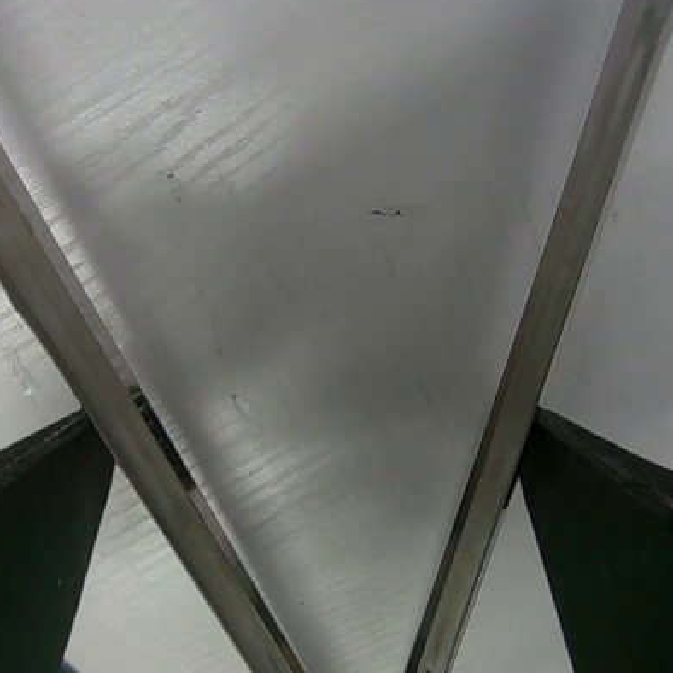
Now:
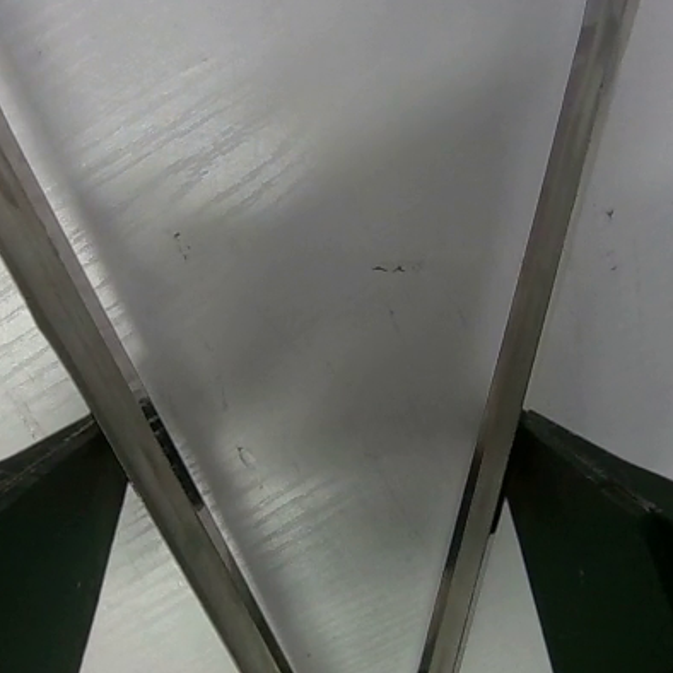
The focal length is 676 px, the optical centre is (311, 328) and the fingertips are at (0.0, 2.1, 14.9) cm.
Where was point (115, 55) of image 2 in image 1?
[86, 1]
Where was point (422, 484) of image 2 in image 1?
[427, 446]
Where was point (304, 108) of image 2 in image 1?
[297, 64]
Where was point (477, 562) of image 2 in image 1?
[486, 534]
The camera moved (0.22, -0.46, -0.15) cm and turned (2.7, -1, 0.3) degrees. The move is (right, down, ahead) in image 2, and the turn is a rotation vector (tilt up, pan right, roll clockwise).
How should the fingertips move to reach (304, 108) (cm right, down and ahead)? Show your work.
Same point in image 1: (297, 64)
Lens distortion: small
Without the rotation = (297, 64) rotated by (-2.7, 1, -0.3) degrees = (308, 100)
Shift in y = 100 - 108 = -8 px, too small to triangulate
Estimated depth ~ 13.5 cm
Right of the camera = (x - centre x) * depth / focal length = (304 - 311) * 13.5 / 676 = -0.1 cm
Down from the camera = (y - centre y) * depth / focal length = (108 - 328) * 13.5 / 676 = -4.4 cm
Offset = (right, down, depth) - fingertips = (-0.1, -4.4, 13.5) - (0.0, 2.1, 14.9) = (-0.1, -6.5, -1.4) cm
Between the fingers? no
